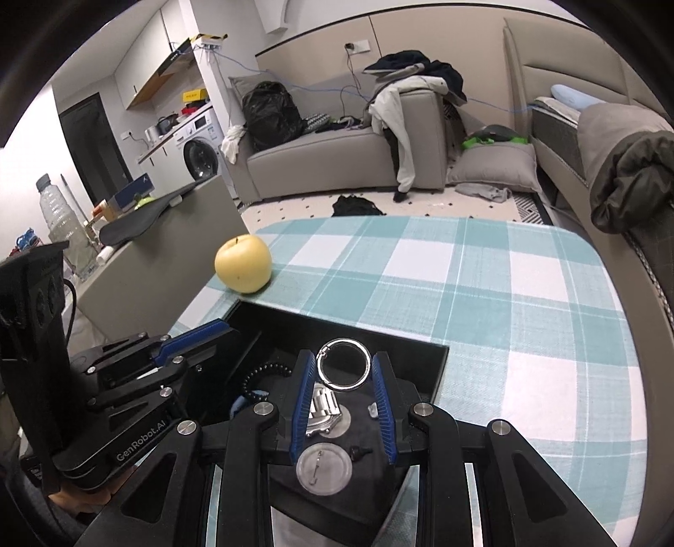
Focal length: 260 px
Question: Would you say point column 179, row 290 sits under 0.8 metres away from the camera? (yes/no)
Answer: yes

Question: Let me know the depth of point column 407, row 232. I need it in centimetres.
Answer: The camera is 35.4 centimetres from point column 407, row 232.

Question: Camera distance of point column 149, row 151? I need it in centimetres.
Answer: Maybe 195.4 centimetres.

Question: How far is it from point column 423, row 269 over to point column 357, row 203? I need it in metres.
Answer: roughly 1.036 metres

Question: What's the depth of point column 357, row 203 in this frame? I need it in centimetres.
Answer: It's 123.9 centimetres away.

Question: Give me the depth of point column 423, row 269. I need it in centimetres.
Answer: It's 29.1 centimetres away.

